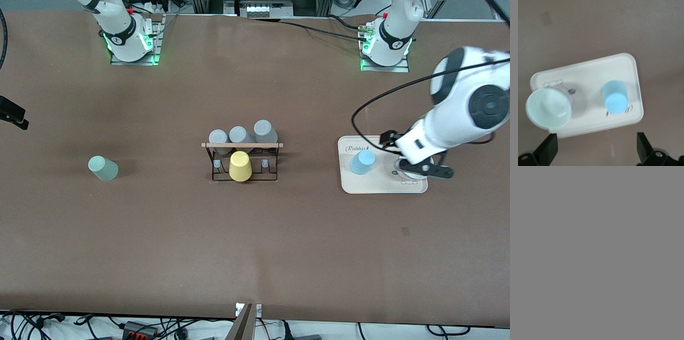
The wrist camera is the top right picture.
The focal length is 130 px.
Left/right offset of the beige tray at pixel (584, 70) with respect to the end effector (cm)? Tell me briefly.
Looks like 5.2 cm left.
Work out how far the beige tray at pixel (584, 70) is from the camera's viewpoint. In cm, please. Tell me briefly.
It's 38.2 cm away.
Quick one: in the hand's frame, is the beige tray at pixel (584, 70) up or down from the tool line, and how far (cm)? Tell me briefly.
Move 8.2 cm up.
